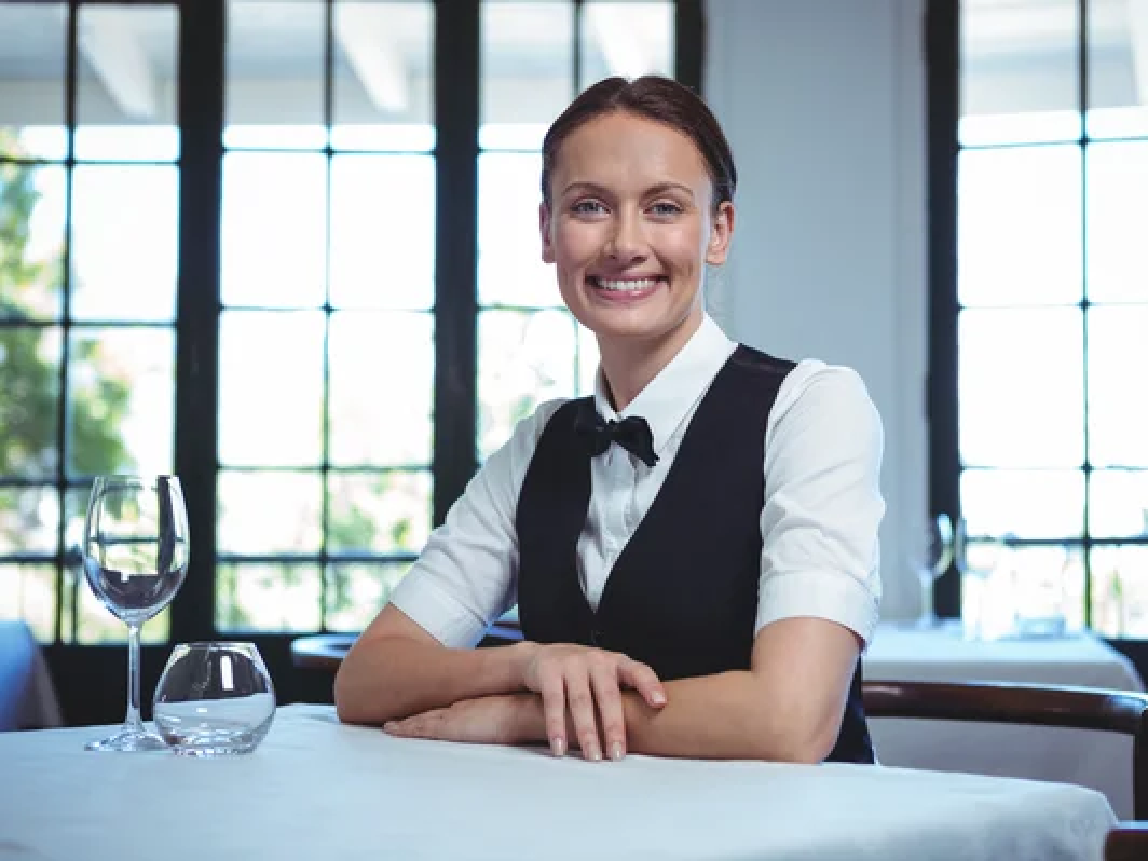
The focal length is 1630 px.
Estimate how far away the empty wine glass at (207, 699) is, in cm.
125.2
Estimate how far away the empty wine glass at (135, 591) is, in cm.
137.9
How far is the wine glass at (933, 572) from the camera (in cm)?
396.7
